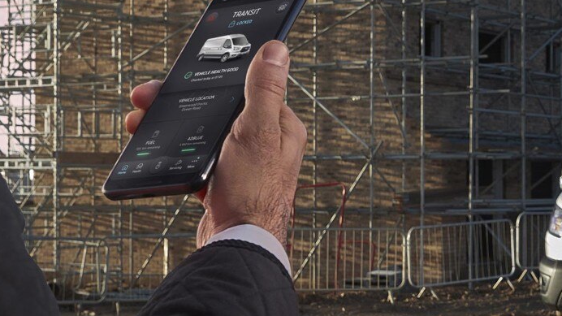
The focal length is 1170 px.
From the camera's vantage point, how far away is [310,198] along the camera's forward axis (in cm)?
2114

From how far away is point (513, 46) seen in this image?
77.7 ft

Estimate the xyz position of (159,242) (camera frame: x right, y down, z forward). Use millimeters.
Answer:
(-2162, 1505, 20841)

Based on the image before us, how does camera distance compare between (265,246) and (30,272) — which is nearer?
(30,272)

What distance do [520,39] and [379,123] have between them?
4543 millimetres

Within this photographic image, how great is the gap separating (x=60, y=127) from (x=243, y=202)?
22001 millimetres

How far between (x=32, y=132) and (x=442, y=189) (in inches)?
338

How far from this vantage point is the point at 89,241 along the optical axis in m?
19.6

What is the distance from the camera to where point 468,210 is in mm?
19712

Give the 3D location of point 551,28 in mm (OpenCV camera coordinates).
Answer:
(5338, -2560, 23568)

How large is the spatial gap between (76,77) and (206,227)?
20.5 metres

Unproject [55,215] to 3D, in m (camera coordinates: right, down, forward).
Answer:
(-3.93, 1.01, 20.26)

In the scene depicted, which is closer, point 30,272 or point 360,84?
point 30,272

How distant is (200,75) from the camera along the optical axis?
2.18 m

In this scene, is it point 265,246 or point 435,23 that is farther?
point 435,23

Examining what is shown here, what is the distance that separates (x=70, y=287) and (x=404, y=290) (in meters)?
5.08

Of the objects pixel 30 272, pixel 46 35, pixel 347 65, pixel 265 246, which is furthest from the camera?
pixel 46 35

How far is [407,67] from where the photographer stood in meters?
20.7

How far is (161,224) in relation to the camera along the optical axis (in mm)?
22391

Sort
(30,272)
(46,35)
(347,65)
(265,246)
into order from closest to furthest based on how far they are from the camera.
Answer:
1. (30,272)
2. (265,246)
3. (347,65)
4. (46,35)

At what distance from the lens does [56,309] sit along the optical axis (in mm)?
1106

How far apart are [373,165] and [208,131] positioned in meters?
18.6

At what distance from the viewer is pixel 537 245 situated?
20.0 metres
